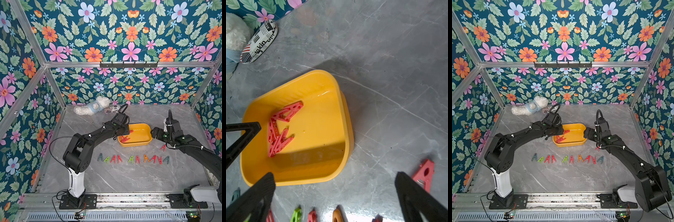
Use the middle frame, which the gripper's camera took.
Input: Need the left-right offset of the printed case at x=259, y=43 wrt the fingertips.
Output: Left by 22 cm
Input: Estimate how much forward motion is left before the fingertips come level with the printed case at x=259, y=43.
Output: About 35 cm
